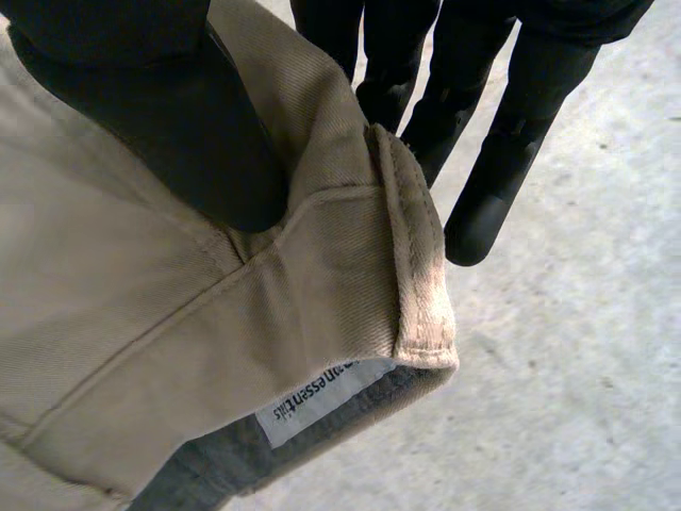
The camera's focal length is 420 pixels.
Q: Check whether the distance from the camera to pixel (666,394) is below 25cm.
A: No
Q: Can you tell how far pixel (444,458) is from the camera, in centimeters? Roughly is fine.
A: 63cm from the camera.
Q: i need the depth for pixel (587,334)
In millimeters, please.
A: It's about 642mm away.
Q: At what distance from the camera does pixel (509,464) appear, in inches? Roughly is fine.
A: Around 24in.
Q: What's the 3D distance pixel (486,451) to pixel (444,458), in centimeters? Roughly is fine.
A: 6cm or so.
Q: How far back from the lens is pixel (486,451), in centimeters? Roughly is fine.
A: Approximately 62cm.
